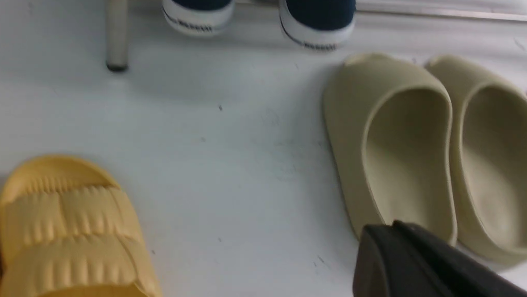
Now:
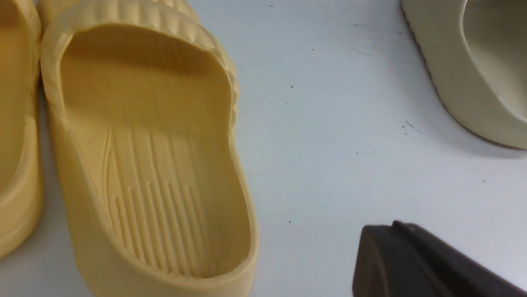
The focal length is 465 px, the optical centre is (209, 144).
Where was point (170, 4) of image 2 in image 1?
[101, 224]
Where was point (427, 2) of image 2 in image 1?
[339, 117]
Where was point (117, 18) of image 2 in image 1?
[53, 286]
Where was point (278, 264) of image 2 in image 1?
out of view
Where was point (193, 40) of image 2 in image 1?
[116, 281]
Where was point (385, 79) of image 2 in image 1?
[302, 207]
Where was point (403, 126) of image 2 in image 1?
[313, 260]
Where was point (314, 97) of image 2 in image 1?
[237, 245]
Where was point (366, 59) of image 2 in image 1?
[286, 185]
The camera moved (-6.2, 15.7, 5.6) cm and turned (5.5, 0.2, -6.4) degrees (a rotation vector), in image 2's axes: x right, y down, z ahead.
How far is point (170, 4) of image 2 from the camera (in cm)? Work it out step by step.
Same point in image 1: (101, 224)
Lens distortion: small
Corrected for the turn = (101, 224) rotated by (-5.5, -0.2, 6.4) degrees = (86, 258)
Disparity in y = 258 − 4 = 254 px
Pixels from centre = 258 − 144 = 114 px
Depth = (focal length × move down − pixels from centre × move ahead) ÷ disparity = (465 × 15.7 − 114 × 5.6) ÷ 254 = (7300.5 − 638.4) ÷ 254 = 6662.1 ÷ 254 = 26.2 cm
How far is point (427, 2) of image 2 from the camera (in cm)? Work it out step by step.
Same point in image 1: (339, 117)
Lens distortion: small
Corrected for the turn = (339, 117) rotated by (-5.5, -0.2, 6.4) degrees = (337, 176)
Disparity in y = 176 − 2 = 174 px
Pixels from centre = 176 − 144 = 32 px
Depth = (focal length × move down − pixels from centre × move ahead) ÷ disparity = (465 × 15.7 − 32 × 5.6) ÷ 174 = (7300.5 − 179.2) ÷ 174 = 7121.3 ÷ 174 = 40.9 cm
